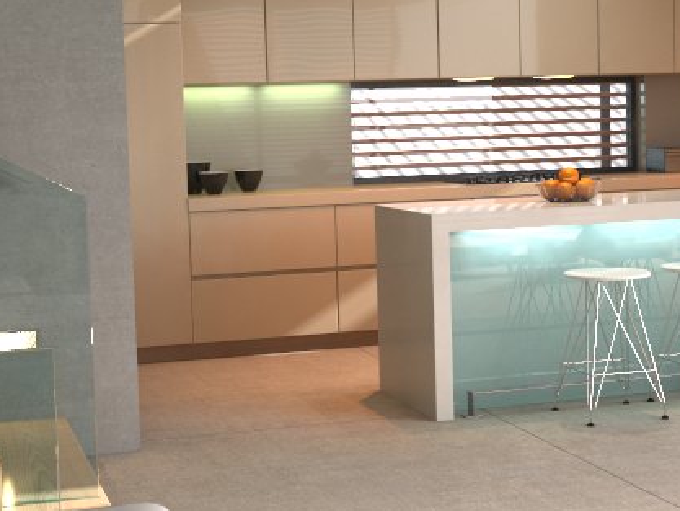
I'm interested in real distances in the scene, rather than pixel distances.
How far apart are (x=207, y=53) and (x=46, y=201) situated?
12.6 feet

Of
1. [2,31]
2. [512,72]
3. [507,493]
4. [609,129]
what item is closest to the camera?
[507,493]

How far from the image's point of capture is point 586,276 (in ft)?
20.0

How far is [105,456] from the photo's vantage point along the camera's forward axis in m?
5.82

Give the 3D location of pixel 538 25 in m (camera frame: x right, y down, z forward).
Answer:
(1.21, -1.39, 8.68)

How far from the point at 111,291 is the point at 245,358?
2.32 m

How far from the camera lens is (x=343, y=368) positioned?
7649 millimetres

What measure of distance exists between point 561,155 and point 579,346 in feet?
9.82

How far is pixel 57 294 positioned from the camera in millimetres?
4438

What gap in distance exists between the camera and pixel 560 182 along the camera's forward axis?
6.81 meters

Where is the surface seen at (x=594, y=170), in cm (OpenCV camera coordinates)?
(167, -56, 943)

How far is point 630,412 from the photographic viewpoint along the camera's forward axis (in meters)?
6.32

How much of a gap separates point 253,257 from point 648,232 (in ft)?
7.81

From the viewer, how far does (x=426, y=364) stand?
6.35m

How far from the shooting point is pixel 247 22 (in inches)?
322

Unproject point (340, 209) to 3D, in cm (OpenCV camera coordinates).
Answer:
(0, -26, 818)

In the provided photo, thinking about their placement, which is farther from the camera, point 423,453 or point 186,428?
point 186,428

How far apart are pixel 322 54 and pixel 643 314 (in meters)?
2.65

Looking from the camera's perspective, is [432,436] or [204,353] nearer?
[432,436]

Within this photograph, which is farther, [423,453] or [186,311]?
[186,311]

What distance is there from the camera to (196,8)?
8.08 m

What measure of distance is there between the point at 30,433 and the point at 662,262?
4.80m

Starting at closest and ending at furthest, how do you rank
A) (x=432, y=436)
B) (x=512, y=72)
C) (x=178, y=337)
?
(x=432, y=436)
(x=178, y=337)
(x=512, y=72)
